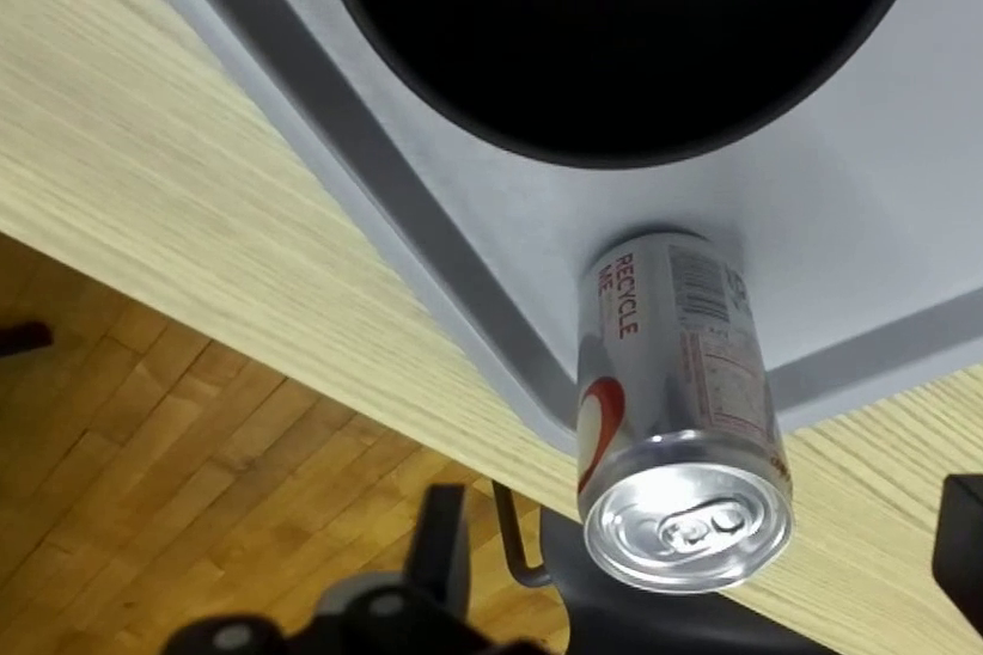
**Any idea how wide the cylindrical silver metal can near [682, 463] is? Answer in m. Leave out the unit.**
0.053

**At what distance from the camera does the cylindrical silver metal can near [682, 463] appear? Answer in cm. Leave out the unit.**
21.2

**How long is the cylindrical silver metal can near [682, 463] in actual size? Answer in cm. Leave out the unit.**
11.1

